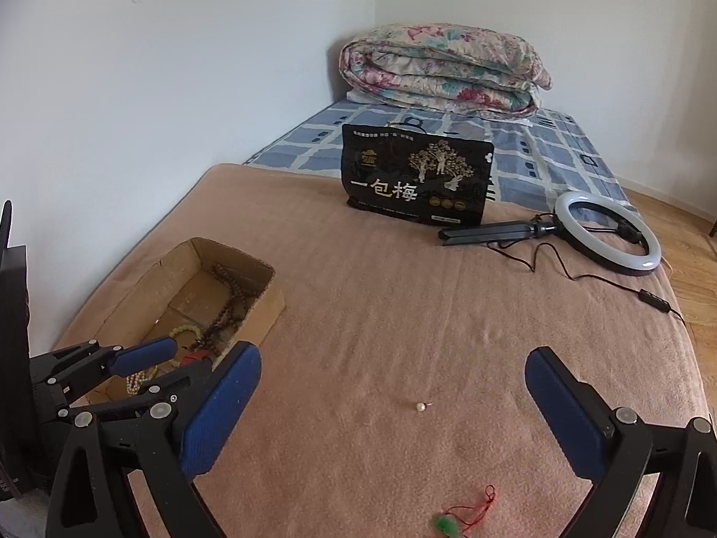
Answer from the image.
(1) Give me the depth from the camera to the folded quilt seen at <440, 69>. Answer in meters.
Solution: 0.978 m.
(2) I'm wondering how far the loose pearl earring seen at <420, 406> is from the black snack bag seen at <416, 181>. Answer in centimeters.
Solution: 32.9 cm.
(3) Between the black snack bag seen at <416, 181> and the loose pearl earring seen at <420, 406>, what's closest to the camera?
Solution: The loose pearl earring.
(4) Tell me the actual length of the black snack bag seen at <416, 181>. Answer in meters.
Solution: 0.239 m.
